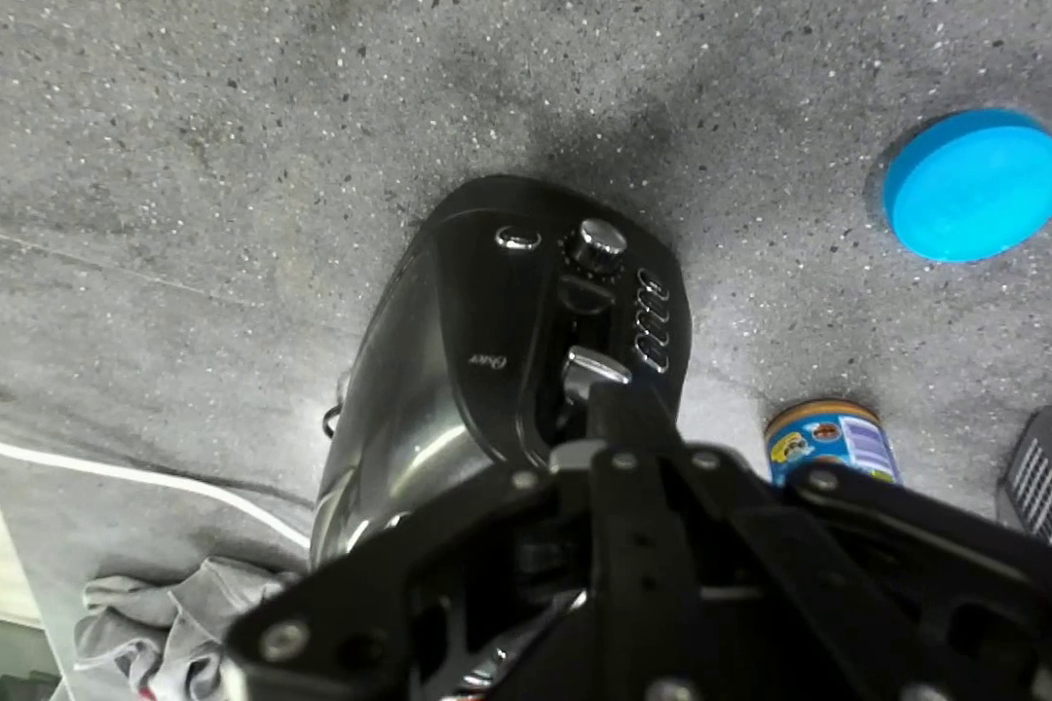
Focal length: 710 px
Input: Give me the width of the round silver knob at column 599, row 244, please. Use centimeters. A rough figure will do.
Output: 2 centimeters
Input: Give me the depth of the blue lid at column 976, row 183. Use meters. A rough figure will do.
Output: 0.33 meters
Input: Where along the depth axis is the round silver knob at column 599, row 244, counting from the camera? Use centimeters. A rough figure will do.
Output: 32 centimeters
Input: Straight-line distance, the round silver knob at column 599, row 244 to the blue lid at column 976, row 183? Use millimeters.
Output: 182 millimeters
